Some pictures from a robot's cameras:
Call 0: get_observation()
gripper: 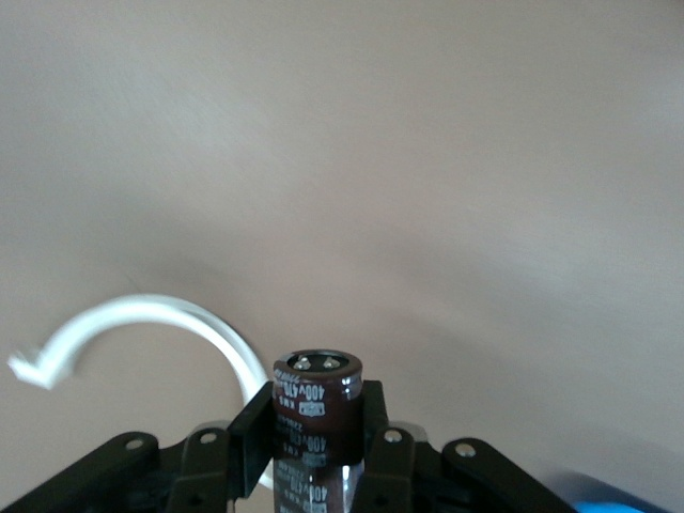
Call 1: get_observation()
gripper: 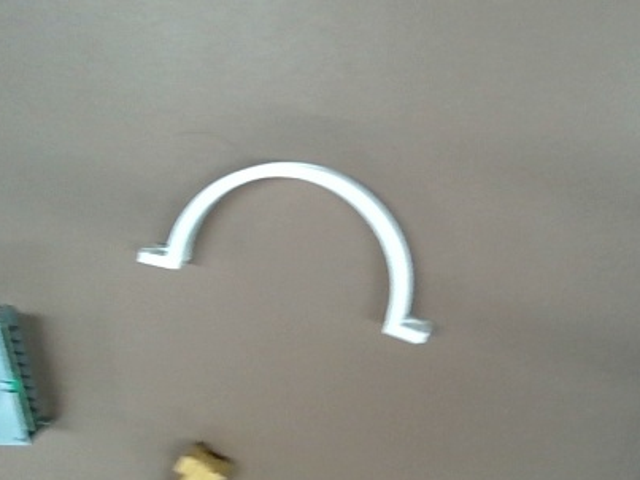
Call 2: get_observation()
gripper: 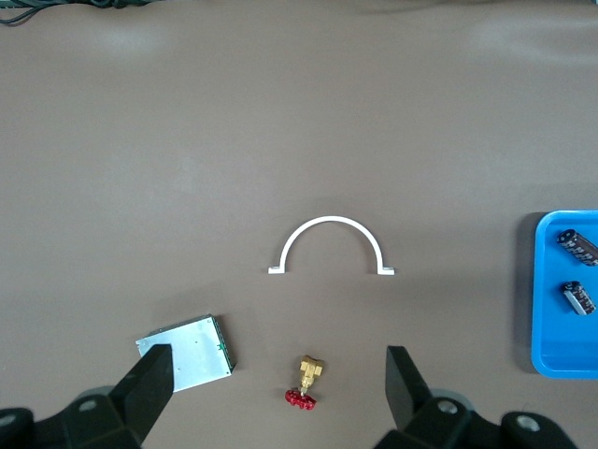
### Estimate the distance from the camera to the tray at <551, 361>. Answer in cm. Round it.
About 58 centimeters

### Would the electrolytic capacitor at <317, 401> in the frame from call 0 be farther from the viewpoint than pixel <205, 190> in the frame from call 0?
No

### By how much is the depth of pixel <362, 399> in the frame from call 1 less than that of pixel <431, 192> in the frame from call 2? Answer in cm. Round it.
13 centimeters

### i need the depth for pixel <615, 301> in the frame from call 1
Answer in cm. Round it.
About 40 centimeters

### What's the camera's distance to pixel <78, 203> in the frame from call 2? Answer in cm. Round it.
About 60 centimeters

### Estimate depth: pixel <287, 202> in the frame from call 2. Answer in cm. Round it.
About 59 centimeters

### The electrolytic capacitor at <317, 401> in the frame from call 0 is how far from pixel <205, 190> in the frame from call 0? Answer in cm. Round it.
About 21 centimeters

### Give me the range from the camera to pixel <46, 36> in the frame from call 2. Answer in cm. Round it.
About 59 centimeters

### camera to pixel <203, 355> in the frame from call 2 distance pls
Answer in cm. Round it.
About 57 centimeters

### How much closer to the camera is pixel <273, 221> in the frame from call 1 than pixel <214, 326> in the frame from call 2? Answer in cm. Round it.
14 centimeters

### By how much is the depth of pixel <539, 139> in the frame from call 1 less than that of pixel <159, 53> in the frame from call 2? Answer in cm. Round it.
20 centimeters

